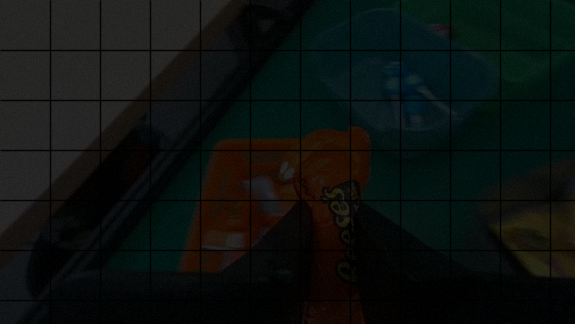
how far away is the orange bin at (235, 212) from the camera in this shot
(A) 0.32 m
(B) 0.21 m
(B) 0.21 m
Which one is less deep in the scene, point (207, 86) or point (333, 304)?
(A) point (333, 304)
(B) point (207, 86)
(A) point (333, 304)
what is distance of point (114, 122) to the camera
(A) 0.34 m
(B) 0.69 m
(A) 0.34 m
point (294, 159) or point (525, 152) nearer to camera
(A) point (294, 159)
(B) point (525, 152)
(A) point (294, 159)
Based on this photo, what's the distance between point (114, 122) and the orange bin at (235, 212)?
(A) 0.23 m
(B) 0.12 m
(A) 0.23 m
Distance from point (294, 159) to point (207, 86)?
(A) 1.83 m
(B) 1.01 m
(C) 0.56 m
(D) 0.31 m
(D) 0.31 m
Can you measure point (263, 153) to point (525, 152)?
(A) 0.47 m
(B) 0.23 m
(B) 0.23 m
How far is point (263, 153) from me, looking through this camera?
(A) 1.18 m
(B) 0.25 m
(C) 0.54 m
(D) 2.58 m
(B) 0.25 m
